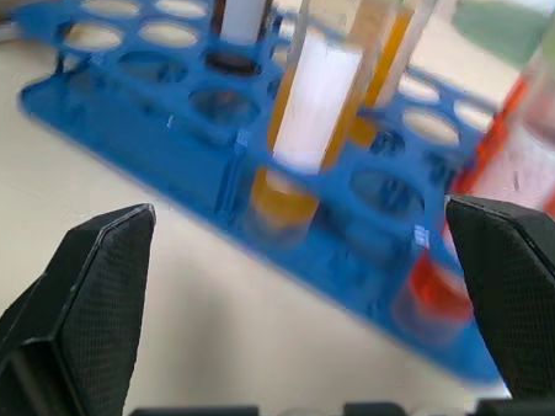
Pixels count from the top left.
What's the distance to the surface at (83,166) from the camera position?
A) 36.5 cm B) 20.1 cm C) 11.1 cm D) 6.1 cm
B
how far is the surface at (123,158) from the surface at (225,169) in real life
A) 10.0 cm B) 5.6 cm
B
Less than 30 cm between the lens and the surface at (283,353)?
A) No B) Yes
B
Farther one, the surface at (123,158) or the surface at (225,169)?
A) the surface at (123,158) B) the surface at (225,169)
A
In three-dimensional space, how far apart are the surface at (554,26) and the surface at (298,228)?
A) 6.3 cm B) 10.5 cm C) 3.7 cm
B
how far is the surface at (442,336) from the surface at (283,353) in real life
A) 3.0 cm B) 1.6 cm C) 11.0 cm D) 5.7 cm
D
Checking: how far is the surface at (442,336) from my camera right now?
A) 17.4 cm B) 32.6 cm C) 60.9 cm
A
